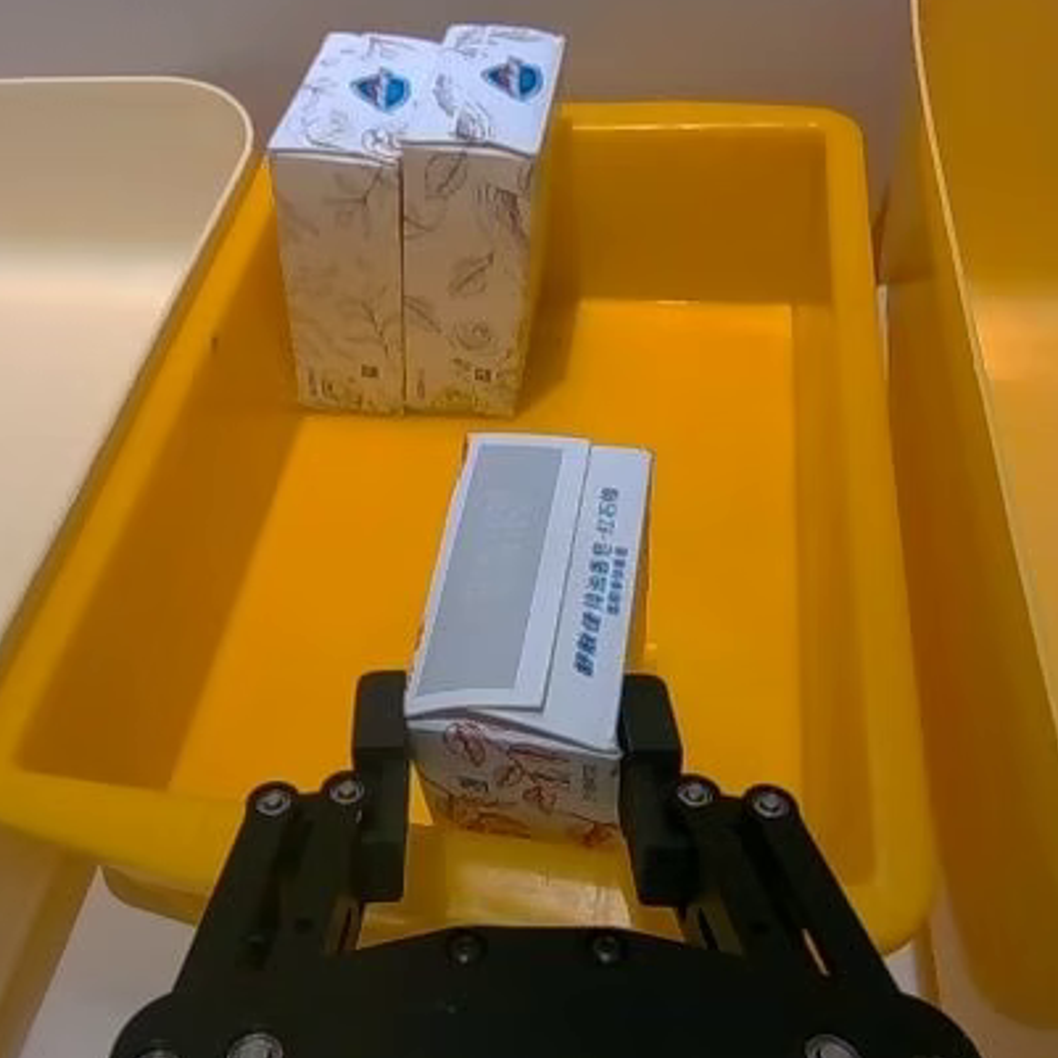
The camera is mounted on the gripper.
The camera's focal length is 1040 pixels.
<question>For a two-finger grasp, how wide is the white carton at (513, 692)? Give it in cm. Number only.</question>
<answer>3.3</answer>
